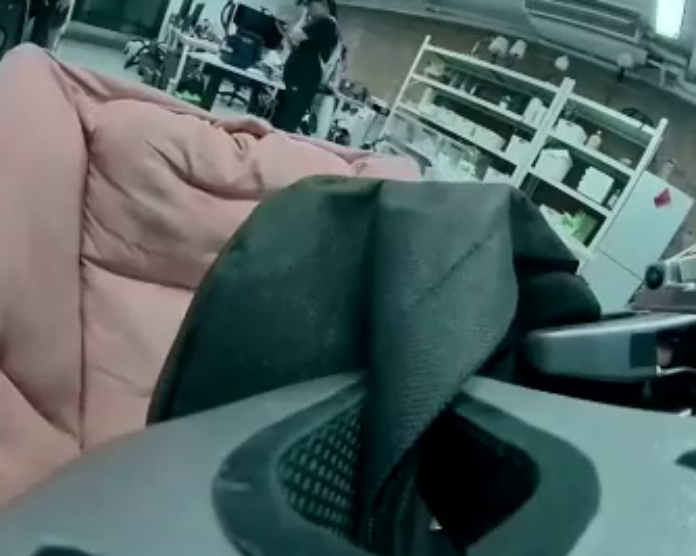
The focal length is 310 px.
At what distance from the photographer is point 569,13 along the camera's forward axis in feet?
6.51

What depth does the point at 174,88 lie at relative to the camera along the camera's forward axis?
3.26 m

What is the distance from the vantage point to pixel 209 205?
0.39m

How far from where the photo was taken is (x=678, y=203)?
1.81m

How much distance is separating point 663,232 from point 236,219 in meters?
3.29

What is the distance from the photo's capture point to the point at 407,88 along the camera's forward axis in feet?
12.23

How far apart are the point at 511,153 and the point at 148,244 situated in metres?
3.46

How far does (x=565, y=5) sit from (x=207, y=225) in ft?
12.30

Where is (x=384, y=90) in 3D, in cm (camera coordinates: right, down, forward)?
(50.1, -279.3, 413.4)

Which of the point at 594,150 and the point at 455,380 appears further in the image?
the point at 594,150

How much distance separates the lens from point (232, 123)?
40.6 centimetres

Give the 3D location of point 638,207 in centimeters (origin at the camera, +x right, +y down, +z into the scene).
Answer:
(257.8, -52.2, 206.9)

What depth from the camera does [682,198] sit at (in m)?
1.78

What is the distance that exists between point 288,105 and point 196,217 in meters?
2.22

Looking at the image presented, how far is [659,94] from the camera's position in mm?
1958

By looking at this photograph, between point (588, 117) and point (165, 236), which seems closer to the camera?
point (165, 236)

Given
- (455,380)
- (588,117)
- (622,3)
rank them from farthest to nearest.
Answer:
1. (588,117)
2. (622,3)
3. (455,380)

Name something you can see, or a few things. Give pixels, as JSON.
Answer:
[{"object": "pink chair", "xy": [11, 286]}]
